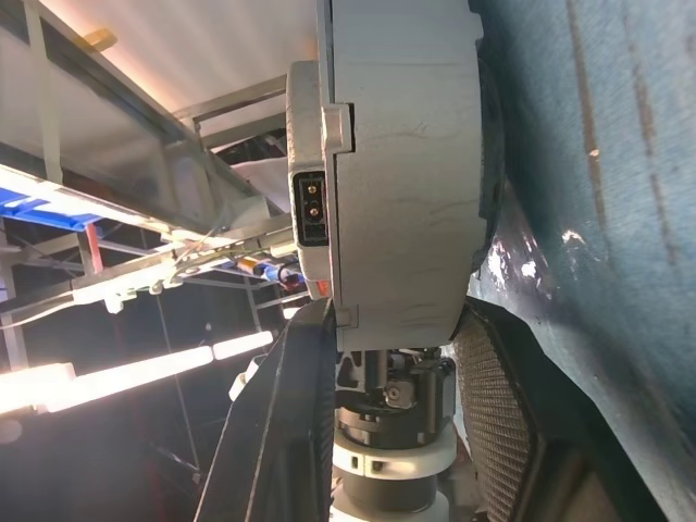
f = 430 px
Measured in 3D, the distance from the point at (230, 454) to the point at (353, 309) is 4 cm.
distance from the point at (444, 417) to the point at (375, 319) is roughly 14 cm
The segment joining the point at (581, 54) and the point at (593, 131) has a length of 1 cm.
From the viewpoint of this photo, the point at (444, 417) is 20 cm away.
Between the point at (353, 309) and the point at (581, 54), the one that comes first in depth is the point at (581, 54).
